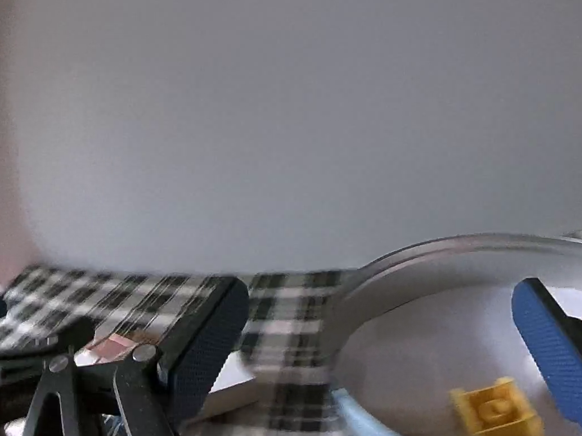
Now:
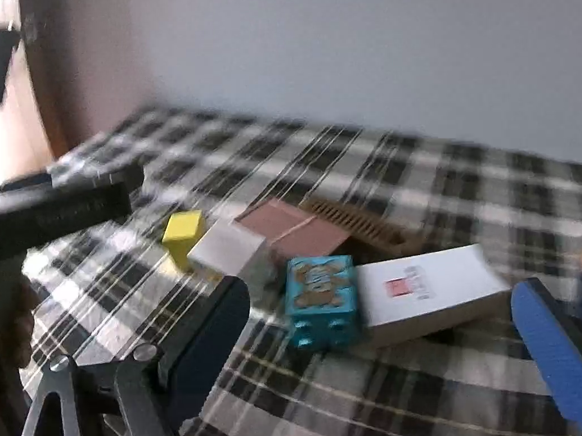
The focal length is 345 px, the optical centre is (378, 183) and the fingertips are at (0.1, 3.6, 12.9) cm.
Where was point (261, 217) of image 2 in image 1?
[103, 347]
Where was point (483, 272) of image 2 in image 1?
[238, 370]
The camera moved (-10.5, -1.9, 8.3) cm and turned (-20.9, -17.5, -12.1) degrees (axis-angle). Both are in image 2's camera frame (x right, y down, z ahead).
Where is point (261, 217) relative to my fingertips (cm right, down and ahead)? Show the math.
In image 1: (103, 347)
Lens distortion: too large to triangulate
Depth by eye ~ 22.7 cm
Right of the camera ~ -8.0 cm
Down from the camera ~ 2.3 cm
Offset = (right, down, depth) - fingertips = (-8.0, 2.3, 22.7) - (0.1, 3.6, 12.9) = (-8.1, -1.3, 9.8) cm
Is that point where the fingertips would close? no
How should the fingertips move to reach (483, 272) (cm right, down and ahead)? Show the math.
In image 1: (238, 370)
Lens distortion: too large to triangulate
Depth by eye ~ 18.1 cm
Right of the camera ~ 5.9 cm
Down from the camera ~ 4.9 cm
Offset = (right, down, depth) - fingertips = (5.9, 4.9, 18.1) - (0.1, 3.6, 12.9) = (5.8, 1.3, 5.2) cm
Is that point where the fingertips would close? no
